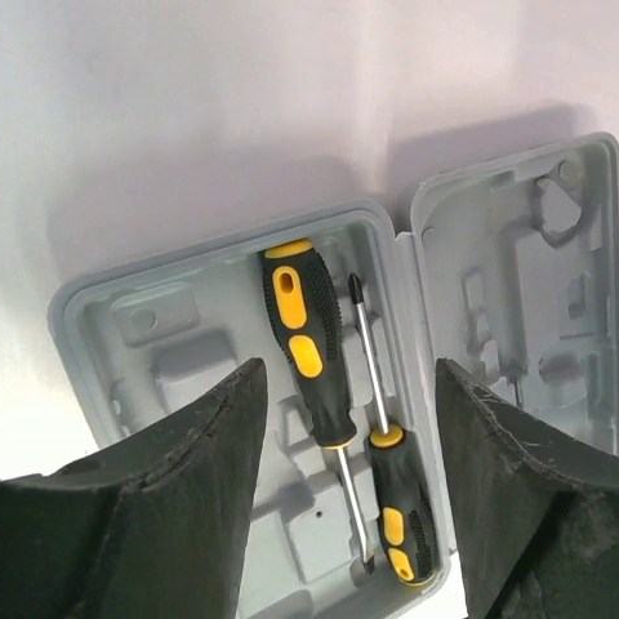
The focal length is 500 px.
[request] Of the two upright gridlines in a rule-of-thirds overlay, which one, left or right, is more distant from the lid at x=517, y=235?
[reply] left
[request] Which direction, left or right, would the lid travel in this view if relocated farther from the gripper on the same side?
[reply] right
